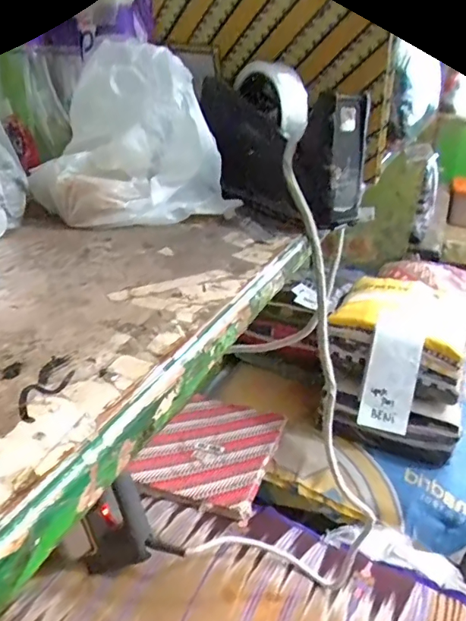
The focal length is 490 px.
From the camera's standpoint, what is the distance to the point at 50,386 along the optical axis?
20.2 cm

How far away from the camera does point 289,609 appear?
1.899 feet

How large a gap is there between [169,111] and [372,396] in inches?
24.13

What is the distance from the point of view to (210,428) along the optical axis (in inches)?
37.41

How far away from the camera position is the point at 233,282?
1.003 ft

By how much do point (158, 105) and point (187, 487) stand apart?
57.7 centimetres

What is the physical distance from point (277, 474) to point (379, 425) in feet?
0.710

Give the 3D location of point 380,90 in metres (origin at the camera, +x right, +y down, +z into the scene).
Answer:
(0.151, -0.225, 0.497)

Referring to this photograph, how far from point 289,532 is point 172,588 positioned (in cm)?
18.4

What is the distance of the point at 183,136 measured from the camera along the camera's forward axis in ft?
1.271

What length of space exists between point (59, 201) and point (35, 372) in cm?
20.2

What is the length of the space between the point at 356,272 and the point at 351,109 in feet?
3.619

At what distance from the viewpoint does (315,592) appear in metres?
0.622

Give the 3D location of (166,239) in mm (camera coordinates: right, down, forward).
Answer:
(-51, -54, 370)

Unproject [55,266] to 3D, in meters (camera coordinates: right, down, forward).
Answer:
(-0.115, -0.028, 0.313)

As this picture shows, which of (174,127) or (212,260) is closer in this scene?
(212,260)

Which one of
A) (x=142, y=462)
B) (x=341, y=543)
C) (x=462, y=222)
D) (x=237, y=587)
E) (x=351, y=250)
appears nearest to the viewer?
(x=237, y=587)

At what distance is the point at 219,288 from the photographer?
0.296 metres

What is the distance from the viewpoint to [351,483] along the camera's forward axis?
0.898 metres

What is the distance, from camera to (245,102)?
470mm

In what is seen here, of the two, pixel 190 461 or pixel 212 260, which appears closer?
pixel 212 260

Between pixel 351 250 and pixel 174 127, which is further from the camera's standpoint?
pixel 351 250

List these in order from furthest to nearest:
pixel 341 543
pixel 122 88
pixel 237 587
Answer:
pixel 341 543
pixel 237 587
pixel 122 88
